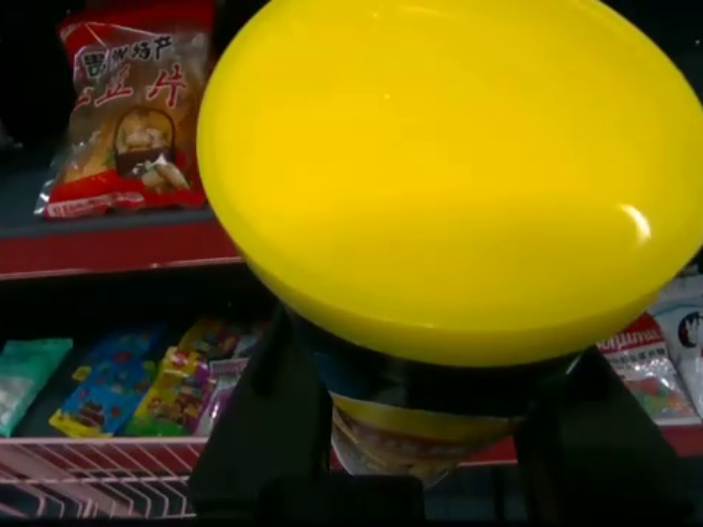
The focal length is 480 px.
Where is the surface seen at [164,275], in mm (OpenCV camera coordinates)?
(-355, 25, 925)

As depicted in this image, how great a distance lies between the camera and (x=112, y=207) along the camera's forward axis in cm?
48.9

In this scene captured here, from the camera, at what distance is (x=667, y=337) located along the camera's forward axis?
0.696m

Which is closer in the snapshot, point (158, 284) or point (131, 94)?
point (131, 94)

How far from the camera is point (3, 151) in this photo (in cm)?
66.2

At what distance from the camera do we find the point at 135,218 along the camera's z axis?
18.67 inches

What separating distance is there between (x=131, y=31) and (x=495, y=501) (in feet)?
3.382

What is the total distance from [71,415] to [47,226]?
46.9 cm

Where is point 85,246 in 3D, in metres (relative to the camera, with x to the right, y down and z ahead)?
(-0.259, -0.016, 0.477)

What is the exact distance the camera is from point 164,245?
0.462 m

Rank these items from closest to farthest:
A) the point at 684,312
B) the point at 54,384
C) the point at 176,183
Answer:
the point at 176,183 < the point at 684,312 < the point at 54,384

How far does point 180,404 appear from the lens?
0.779 m

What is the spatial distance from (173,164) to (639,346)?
68.0 centimetres

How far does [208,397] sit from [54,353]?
390 millimetres

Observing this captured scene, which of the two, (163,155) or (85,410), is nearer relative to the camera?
(163,155)

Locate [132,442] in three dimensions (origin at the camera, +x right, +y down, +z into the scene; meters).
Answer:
(-0.232, 0.191, 0.512)

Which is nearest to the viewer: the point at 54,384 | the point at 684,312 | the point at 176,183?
the point at 176,183

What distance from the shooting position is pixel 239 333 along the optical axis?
2.927ft

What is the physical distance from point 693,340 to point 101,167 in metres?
0.817

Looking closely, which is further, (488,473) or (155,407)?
(488,473)

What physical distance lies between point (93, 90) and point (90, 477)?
466 mm

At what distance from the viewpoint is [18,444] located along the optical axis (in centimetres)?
54.9

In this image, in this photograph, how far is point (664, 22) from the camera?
0.584m
